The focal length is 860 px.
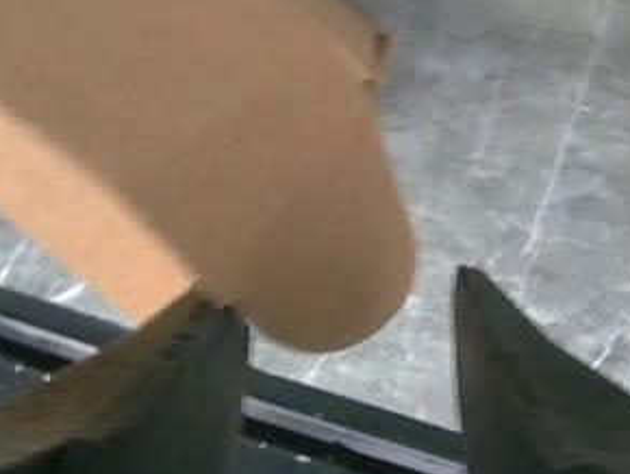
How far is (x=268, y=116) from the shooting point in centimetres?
15.2

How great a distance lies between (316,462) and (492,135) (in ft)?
0.488

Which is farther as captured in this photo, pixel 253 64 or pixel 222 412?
pixel 253 64

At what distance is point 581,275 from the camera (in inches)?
10.34

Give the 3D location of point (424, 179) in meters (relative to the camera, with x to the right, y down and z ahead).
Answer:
(0.033, -0.018, 0.257)

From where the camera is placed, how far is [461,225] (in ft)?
0.862

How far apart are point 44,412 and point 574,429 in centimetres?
5.1

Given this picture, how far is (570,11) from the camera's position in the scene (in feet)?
0.728

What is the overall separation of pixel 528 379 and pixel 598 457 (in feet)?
0.078

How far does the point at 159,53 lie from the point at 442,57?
0.110 m

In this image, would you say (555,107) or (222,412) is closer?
(222,412)

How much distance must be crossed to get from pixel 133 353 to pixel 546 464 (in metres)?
0.055

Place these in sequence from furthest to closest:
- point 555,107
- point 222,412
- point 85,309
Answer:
1. point 85,309
2. point 555,107
3. point 222,412

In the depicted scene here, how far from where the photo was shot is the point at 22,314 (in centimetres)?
32.6

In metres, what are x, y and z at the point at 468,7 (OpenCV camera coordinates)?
(0.042, -0.063, 0.228)

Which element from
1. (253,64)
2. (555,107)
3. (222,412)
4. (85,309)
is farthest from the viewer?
(85,309)

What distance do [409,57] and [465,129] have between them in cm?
2.7

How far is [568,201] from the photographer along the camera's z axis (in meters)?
0.251

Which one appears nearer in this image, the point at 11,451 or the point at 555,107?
the point at 11,451

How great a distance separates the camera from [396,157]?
25.6cm

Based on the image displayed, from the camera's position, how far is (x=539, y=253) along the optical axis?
0.262 meters

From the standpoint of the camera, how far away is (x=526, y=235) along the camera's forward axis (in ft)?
0.852

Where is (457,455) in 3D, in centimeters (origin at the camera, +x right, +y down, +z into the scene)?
(5.2, 7.9, 31.4)
